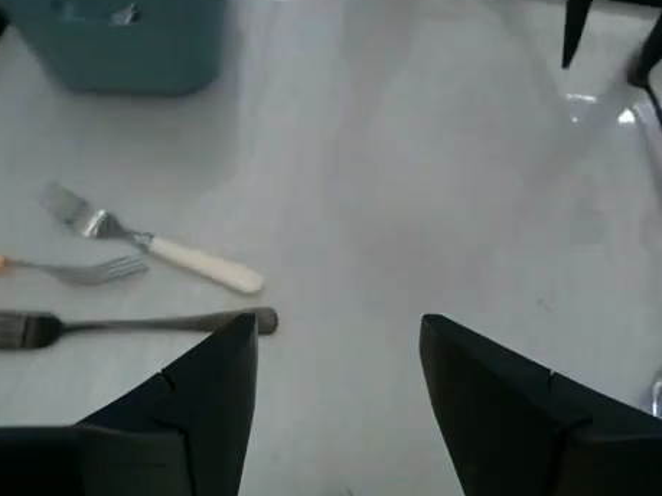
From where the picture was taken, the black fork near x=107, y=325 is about 30.5 cm away.
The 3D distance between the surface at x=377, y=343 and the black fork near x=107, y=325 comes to 18.8 cm.
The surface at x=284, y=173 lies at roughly 39.3 cm from the camera.
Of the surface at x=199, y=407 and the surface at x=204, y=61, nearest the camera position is the surface at x=199, y=407.
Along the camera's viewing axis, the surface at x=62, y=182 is 35.1 cm out.
